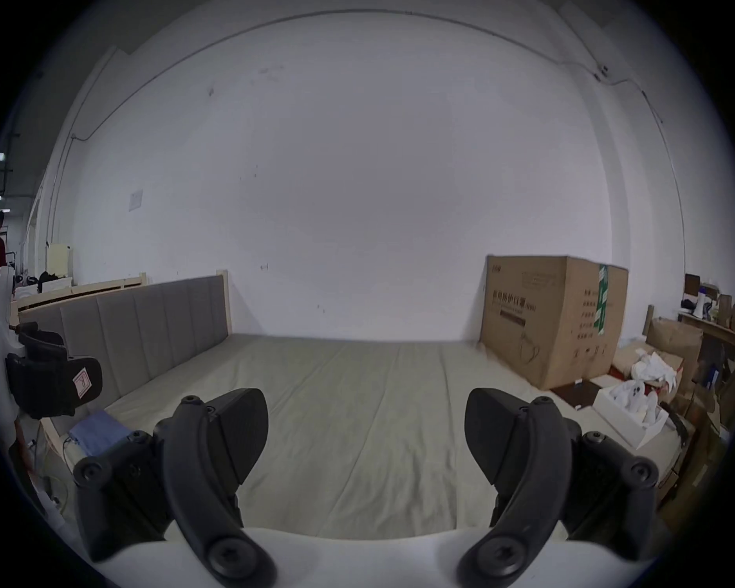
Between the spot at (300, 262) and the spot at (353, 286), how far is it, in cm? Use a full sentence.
distance from the spot at (353, 286) to the spot at (300, 262) is roughly 30.9 centimeters
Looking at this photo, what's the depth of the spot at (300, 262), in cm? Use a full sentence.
The spot at (300, 262) sits 114.5 centimeters from the camera.
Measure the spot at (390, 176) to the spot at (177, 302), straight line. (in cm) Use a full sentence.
The distance of the spot at (390, 176) from the spot at (177, 302) is about 119.5 centimeters.
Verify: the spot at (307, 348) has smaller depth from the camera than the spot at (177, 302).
no
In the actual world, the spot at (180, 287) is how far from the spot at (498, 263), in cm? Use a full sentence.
The spot at (498, 263) lies at a distance from the spot at (180, 287) of about 153.1 centimeters.
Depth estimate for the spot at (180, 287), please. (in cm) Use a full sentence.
Relative to the camera, the spot at (180, 287) sits at a depth of 75.4 centimeters.
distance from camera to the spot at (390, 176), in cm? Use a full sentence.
Measured from the camera, the spot at (390, 176) is 106.6 centimeters away.
